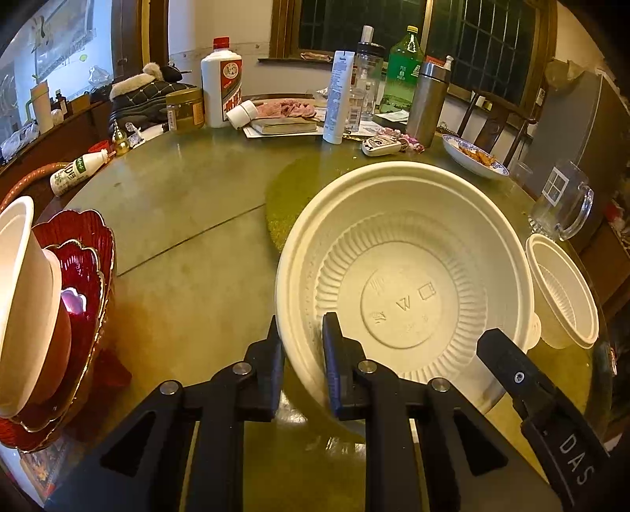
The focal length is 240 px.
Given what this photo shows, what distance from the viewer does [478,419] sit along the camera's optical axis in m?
0.044

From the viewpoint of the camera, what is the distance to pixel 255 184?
0.310 m

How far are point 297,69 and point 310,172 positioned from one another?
56.29 inches

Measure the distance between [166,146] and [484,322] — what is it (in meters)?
0.527

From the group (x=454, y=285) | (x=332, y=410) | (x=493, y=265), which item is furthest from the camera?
(x=454, y=285)

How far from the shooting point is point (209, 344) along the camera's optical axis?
168mm

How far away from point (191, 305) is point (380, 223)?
162mm

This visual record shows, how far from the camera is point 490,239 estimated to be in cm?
12.1

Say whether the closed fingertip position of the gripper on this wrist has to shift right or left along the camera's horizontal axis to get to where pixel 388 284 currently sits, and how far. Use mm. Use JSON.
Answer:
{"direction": "right", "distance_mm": 53}

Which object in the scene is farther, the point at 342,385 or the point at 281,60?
the point at 281,60

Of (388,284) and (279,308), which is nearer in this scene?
(279,308)

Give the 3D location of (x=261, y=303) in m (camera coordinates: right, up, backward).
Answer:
(-0.034, -0.037, -0.197)

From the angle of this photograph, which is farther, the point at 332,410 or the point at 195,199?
the point at 195,199

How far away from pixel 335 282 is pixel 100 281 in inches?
6.06

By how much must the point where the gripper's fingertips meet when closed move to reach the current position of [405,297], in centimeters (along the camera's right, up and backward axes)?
(6.5, 1.0, -1.2)

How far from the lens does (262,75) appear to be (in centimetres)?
127.3

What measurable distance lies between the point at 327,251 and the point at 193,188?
0.247 m

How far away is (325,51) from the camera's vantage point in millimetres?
1188

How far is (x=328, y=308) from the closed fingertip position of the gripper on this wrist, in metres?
0.017

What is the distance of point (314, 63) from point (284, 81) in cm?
23.5

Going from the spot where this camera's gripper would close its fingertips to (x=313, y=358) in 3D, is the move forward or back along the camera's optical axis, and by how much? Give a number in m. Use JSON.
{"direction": "back", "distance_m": 0.034}

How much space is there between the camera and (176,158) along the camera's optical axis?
1.156 feet

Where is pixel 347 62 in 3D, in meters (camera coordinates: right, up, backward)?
(0.064, 0.289, -0.267)

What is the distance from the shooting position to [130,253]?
217mm

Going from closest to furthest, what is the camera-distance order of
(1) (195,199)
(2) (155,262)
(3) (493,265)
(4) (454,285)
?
(3) (493,265)
(4) (454,285)
(2) (155,262)
(1) (195,199)

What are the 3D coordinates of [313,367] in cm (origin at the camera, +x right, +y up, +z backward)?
(0.4, -4.5, -9.3)

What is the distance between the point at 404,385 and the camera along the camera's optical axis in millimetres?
69
